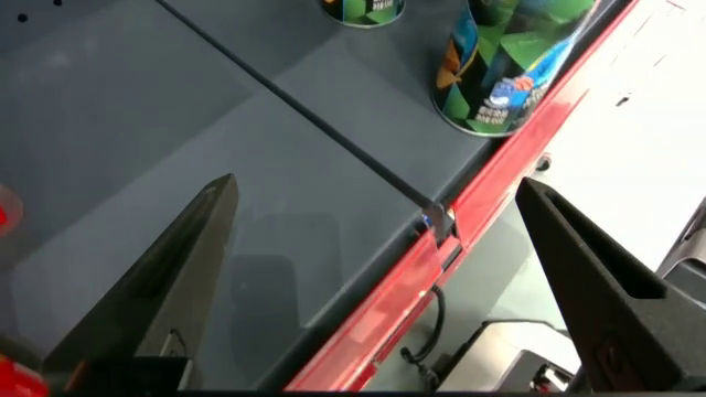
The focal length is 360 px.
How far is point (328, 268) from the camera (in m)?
0.18
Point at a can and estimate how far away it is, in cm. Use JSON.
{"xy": [513, 34], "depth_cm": 17.3}
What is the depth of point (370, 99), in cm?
24.0
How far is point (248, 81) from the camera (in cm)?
24.7
